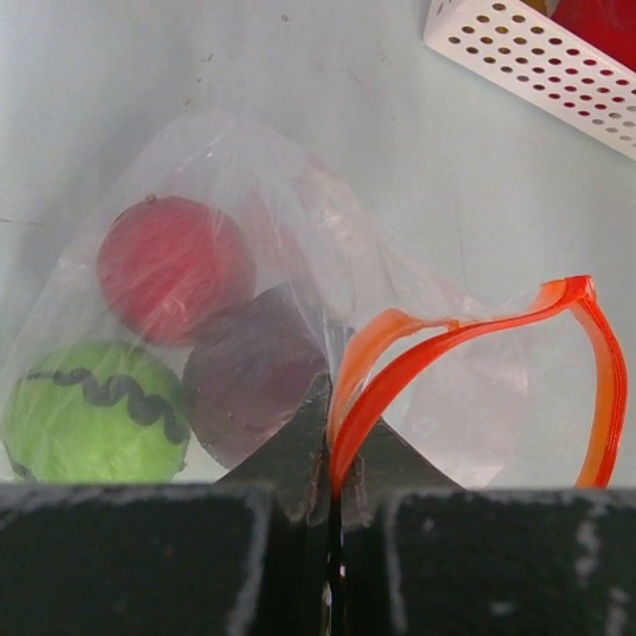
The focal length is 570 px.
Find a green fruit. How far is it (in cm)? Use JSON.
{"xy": [96, 414], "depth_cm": 25.4}
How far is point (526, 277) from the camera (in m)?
0.425
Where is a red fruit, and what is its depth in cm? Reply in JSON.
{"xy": [174, 269], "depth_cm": 29.8}
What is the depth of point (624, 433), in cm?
46.4
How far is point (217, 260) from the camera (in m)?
0.311
